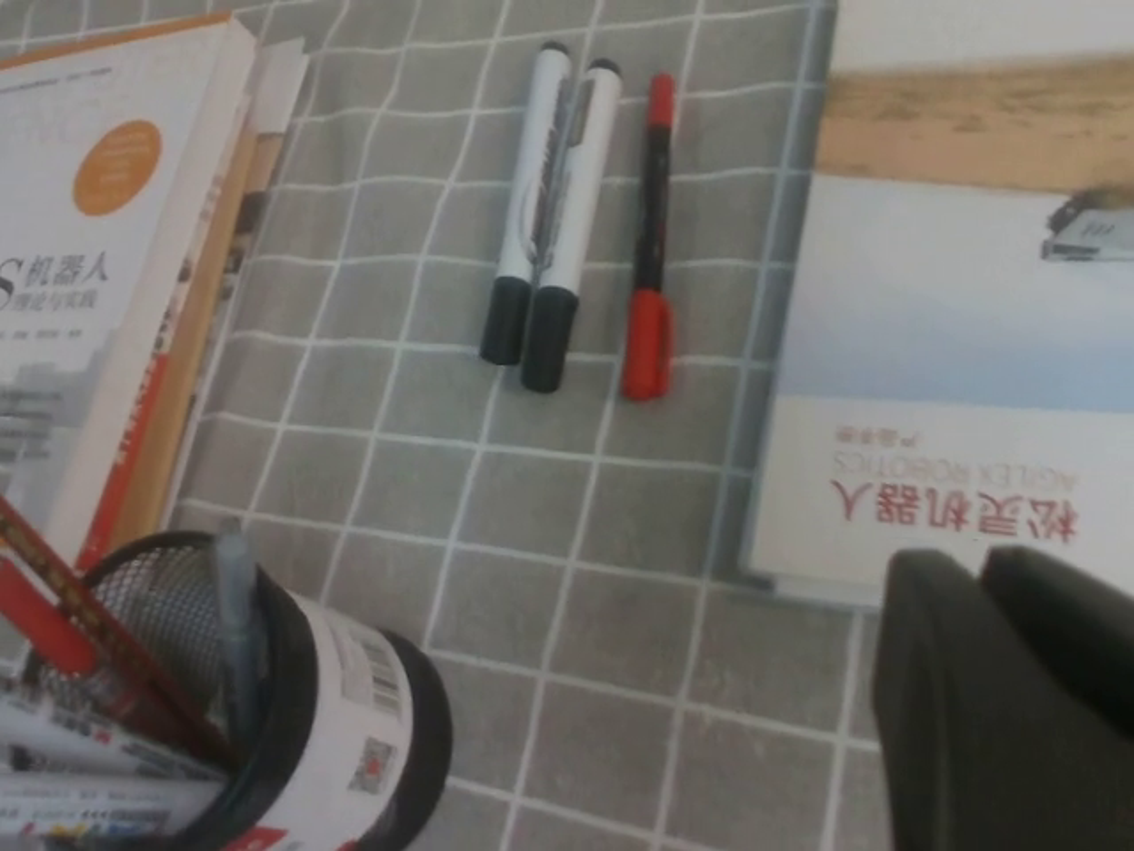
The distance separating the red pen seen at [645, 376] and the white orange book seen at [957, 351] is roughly 10.1 cm.
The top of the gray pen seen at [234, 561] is 12.2 cm above the table.
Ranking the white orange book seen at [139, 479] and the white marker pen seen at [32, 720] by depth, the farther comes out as the white orange book.
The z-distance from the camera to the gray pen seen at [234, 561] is 26.6 cm.
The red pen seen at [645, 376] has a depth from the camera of 37.1 cm.
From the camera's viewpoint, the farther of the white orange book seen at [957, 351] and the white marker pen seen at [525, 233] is the white marker pen.
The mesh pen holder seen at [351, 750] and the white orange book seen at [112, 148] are 31.8 cm apart.
